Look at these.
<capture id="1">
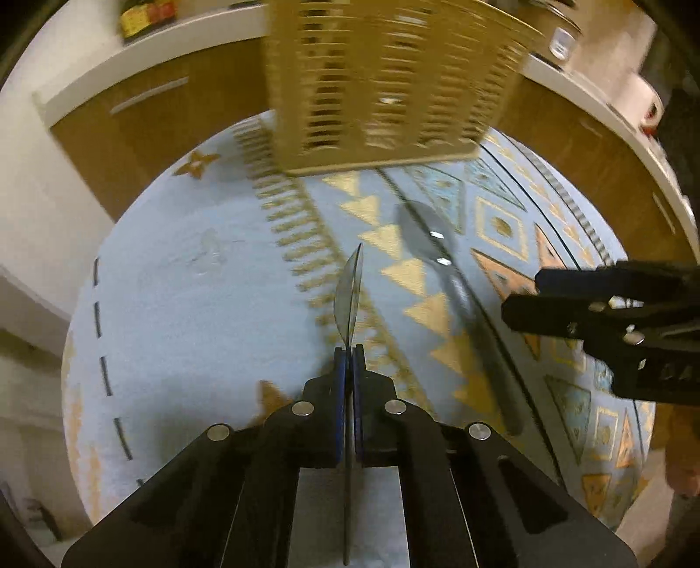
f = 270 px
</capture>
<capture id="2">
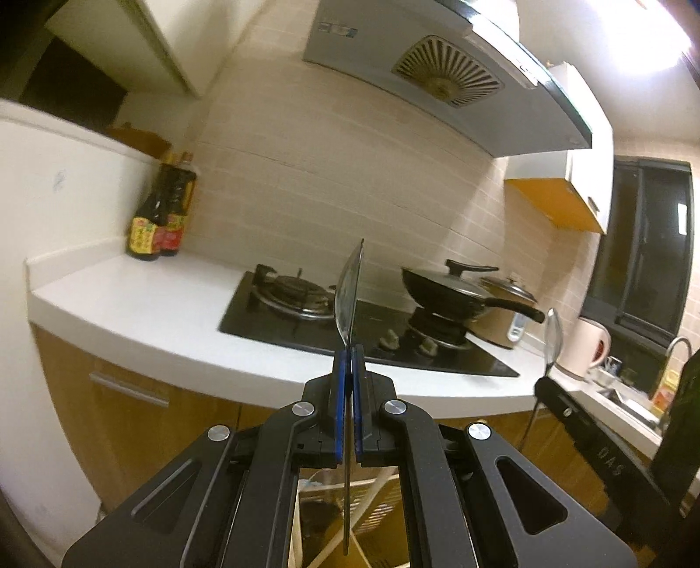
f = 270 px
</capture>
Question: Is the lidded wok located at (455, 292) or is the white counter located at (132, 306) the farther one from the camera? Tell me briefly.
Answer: The lidded wok, I'd say.

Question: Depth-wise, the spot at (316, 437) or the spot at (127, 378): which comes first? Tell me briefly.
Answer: Looks like the spot at (316, 437).

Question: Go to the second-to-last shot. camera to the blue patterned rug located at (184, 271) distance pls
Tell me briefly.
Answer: It's about 14.4 cm away.

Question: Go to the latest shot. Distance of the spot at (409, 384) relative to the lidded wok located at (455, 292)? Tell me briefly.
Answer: Around 31.2 cm, point to point.

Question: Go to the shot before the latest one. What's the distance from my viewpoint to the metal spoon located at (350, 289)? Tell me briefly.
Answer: Looks like 14.5 cm.

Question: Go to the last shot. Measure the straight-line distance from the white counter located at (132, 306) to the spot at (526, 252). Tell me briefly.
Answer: It's about 151.4 cm.

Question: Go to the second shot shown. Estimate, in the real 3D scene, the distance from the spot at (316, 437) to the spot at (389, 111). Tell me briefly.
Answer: Somewhere around 102.1 cm.

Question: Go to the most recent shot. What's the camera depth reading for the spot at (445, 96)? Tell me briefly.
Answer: Depth: 65.9 cm.

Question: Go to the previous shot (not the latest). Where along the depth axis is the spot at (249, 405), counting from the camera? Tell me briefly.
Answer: The camera is 12.0 cm from the spot at (249, 405).

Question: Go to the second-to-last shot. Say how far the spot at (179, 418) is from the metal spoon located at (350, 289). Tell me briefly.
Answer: Estimated: 12.0 cm.

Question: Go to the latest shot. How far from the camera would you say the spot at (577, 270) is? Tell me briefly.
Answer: It's roughly 105.7 cm from the lens.

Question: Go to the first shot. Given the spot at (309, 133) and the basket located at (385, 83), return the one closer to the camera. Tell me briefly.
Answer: The basket located at (385, 83) is nearer the lens.

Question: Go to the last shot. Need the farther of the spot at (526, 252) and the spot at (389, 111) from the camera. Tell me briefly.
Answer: My answer is the spot at (526, 252).

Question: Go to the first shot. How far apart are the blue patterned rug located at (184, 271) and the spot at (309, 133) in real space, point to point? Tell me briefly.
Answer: I get 11.8 cm.

